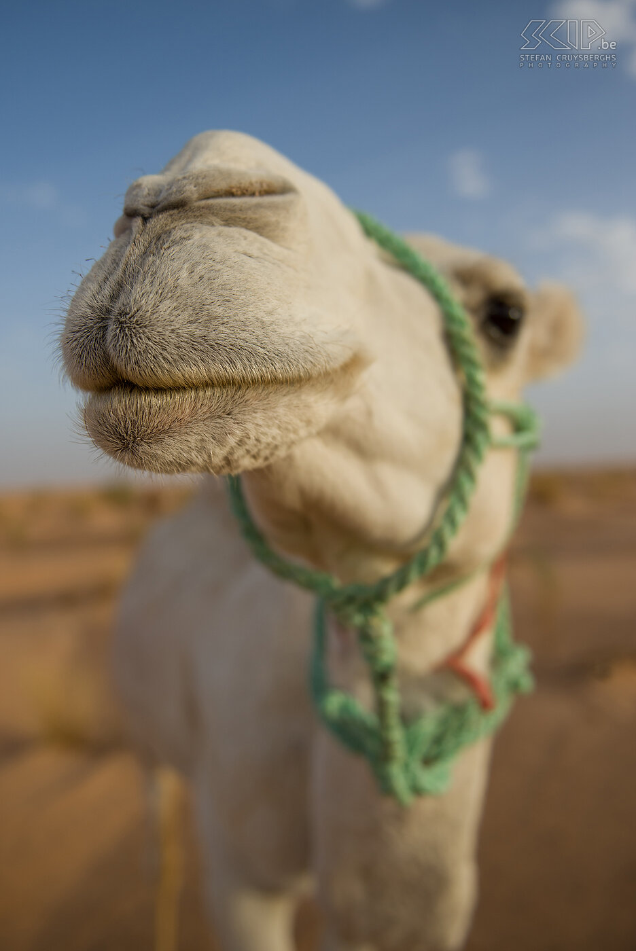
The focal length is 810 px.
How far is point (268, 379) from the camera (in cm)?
54.4
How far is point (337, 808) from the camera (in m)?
0.87
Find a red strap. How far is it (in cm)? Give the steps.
Location: (473, 636)
Edges: (482, 708), (503, 554)
Size in the image = √((503 - 482)² + (708 - 554)²) = 155 px
Physical size ≈ 16.6 cm
Distance from the camera = focal length × physical size / size in the image = 810 × 16.6 / 155 = 86.7 cm
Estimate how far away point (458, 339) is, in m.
0.78
